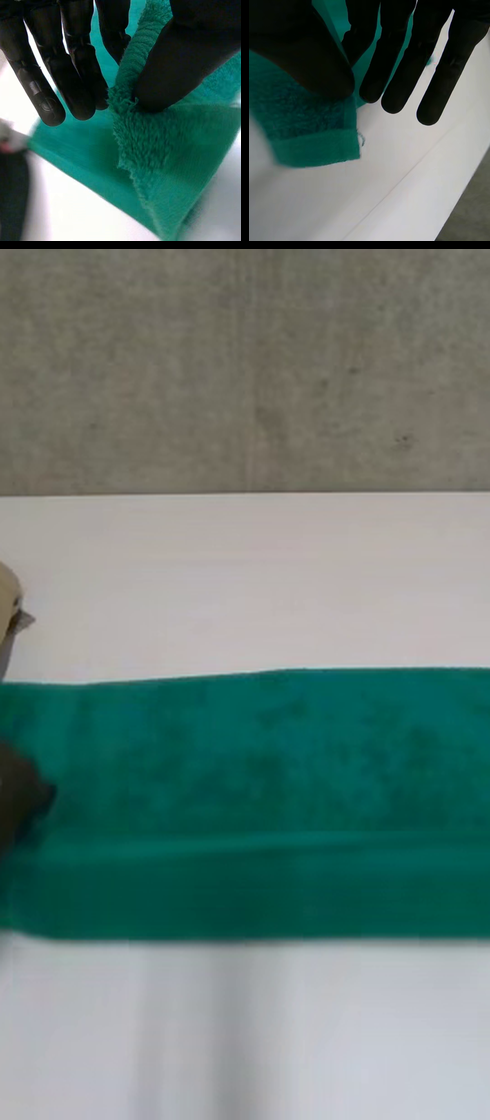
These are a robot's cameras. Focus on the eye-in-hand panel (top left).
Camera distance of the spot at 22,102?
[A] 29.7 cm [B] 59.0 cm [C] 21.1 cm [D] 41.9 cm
D
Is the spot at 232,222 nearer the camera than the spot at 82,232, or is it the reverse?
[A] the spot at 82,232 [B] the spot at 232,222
B
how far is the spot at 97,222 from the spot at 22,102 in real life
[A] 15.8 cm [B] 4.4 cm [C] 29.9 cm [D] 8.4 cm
C
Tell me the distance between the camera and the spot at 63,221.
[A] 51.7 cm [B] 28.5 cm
B
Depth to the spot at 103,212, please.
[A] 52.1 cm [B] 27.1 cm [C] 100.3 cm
B
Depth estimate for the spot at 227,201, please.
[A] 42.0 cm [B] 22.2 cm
B
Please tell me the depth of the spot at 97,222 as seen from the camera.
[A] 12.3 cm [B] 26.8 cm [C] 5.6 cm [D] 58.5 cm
B
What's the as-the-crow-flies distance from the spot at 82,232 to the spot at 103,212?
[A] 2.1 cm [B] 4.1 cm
B
